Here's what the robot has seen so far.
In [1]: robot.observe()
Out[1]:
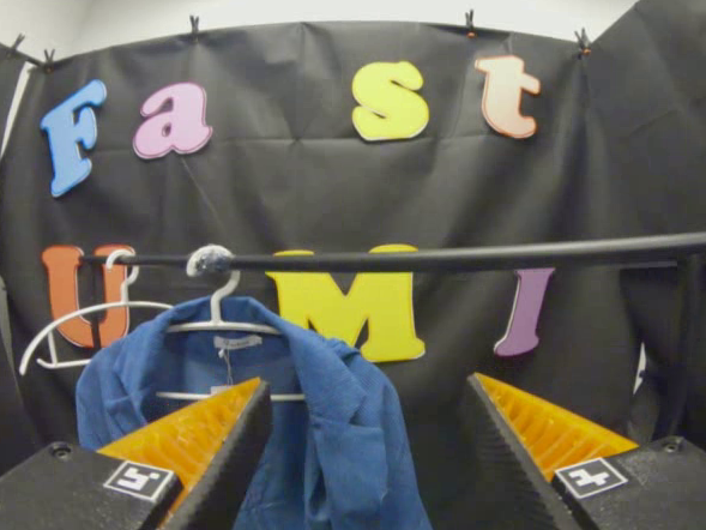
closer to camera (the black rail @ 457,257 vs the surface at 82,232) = black rail @ 457,257
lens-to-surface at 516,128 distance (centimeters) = 89.2
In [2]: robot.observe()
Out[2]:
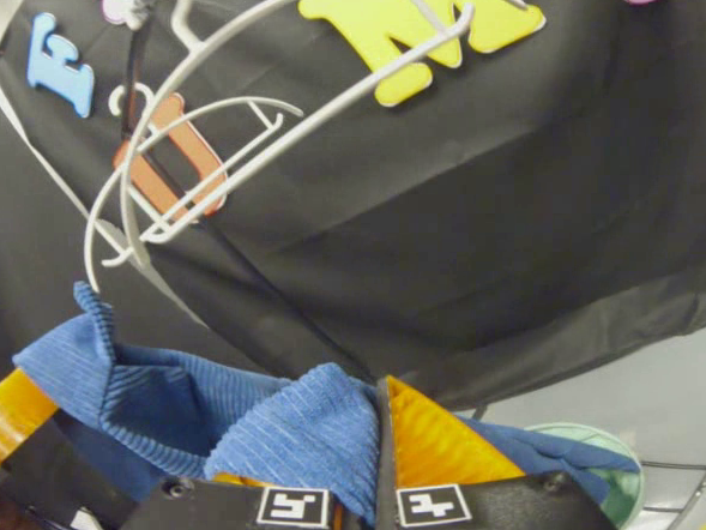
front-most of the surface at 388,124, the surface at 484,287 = surface at 388,124
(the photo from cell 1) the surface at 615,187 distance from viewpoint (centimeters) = 86.4
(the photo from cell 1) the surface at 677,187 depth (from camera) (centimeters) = 61.8
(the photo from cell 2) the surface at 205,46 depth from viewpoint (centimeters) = 21.3
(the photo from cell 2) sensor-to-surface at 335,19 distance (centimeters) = 53.6
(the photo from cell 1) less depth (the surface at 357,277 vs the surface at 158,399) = surface at 158,399
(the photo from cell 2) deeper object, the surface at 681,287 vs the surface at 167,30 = surface at 681,287
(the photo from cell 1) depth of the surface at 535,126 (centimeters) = 89.9
